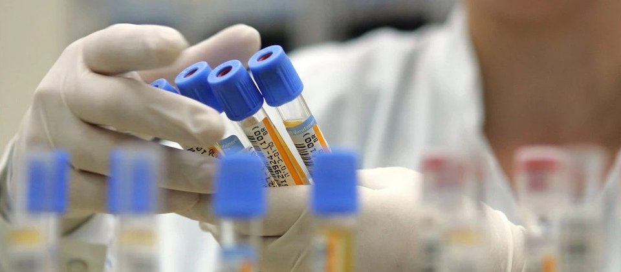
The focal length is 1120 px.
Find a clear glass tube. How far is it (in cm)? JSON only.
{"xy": [273, 150], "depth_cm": 44.6}
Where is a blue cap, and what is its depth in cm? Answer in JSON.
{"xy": [335, 184], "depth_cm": 36.3}
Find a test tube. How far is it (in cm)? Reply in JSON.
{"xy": [288, 101], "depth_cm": 43.8}
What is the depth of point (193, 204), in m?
0.462
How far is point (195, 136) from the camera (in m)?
0.443
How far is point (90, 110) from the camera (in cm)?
46.2
